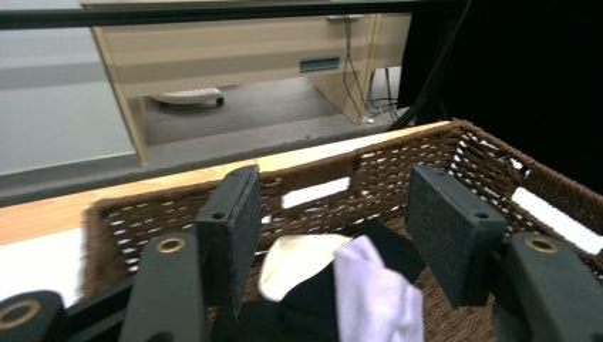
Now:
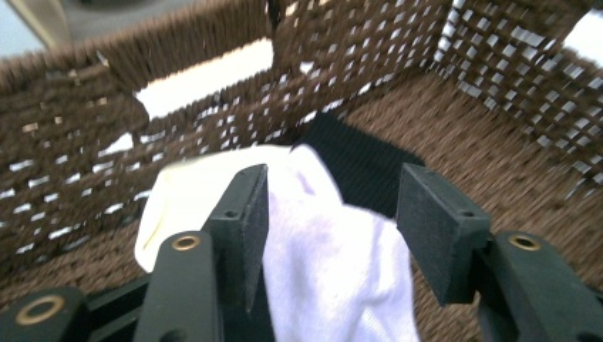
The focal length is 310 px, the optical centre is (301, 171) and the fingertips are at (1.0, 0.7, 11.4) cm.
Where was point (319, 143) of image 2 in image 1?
[370, 236]
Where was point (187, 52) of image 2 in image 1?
[312, 179]
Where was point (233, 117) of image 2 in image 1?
[322, 215]
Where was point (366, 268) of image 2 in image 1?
[397, 306]
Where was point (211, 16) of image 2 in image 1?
[328, 165]
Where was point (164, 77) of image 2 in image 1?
[298, 190]
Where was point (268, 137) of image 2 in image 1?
[333, 230]
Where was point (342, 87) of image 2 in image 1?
[382, 206]
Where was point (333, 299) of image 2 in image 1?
[380, 317]
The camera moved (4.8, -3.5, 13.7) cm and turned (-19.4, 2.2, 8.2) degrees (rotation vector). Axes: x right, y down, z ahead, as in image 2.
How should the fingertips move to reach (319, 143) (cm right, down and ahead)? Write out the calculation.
Same point in image 1: (370, 236)
Lens distortion: small
Corrected for the turn = (370, 236) rotated by (19.4, -2.2, -8.2) degrees = (358, 121)
Shift in x = 358 - 319 = 39 px
Pixels from centre = 358 - 301 = 57 px
Depth = (focal length * move right - pixels from centre * move ahead) / shift = (310 * 4.8 - 57 * 13.7) / 39 = (1488 - 780.9) / 39 = 707.1 / 39 = 18.1 cm
Right of the camera = (x - centre x) * depth / focal length = (319 - 301) * 18.1 / 310 = 1.1 cm
Down from the camera = (y - centre y) * depth / focal length = (143 - 171) * 18.1 / 310 = -1.6 cm
From the fingertips = (right, down, depth) - fingertips = (1.1, -1.6, 18.1) - (1.0, 0.7, 11.4) = (0.1, -2.3, 6.7) cm
Between the fingers? no
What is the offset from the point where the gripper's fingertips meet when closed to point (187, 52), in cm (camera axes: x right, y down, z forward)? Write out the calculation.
Same point in image 1: (312, 179)
Lens distortion: small
Corrected for the turn = (312, 179) rotated by (19.4, -2.2, -8.2) degrees = (294, 70)
Shift in x = 294 - 187 = 107 px
Pixels from centre = 294 - 301 = -7 px
Depth = (focal length * move right - pixels from centre * move ahead) / shift = (310 * 4.8 - (-7) * 13.7) / 107 = (1488 - (-95.9)) / 107 = 1583.9 / 107 = 14.8 cm
Right of the camera = (x - centre x) * depth / focal length = (187 - 301) * 14.8 / 310 = -5.4 cm
Down from the camera = (y - centre y) * depth / focal length = (52 - 171) * 14.8 / 310 = -5.7 cm
From the fingertips = (right, down, depth) - fingertips = (-5.4, -5.7, 14.8) - (1.0, 0.7, 11.4) = (-6.4, -6.4, 3.4) cm
Between the fingers? no
